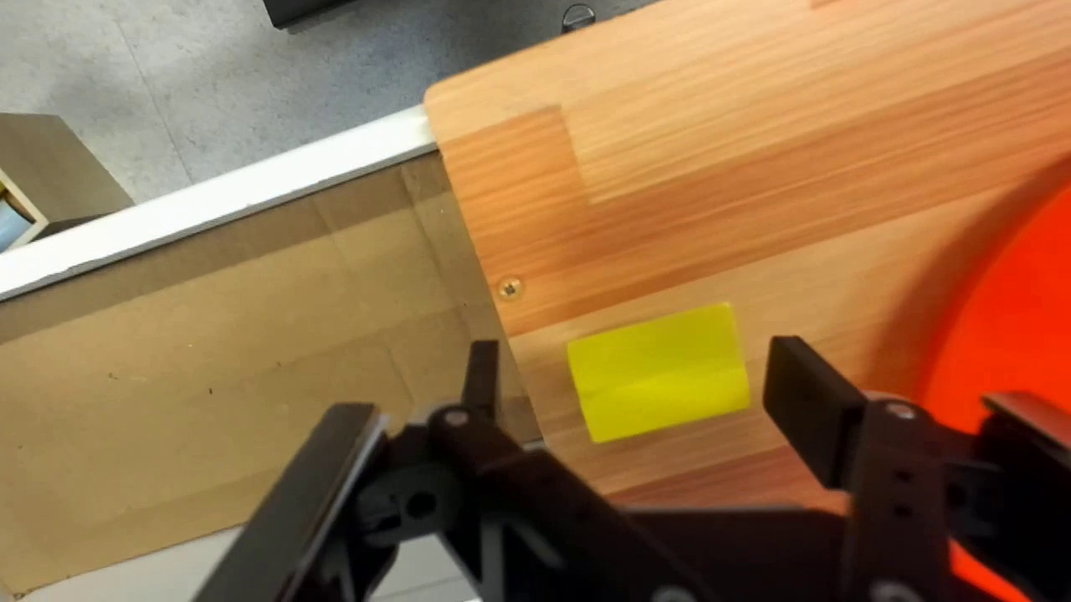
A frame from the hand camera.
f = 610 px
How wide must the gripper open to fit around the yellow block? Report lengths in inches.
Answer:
1.4
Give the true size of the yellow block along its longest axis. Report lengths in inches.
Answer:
2.1
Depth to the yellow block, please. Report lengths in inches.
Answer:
7.6
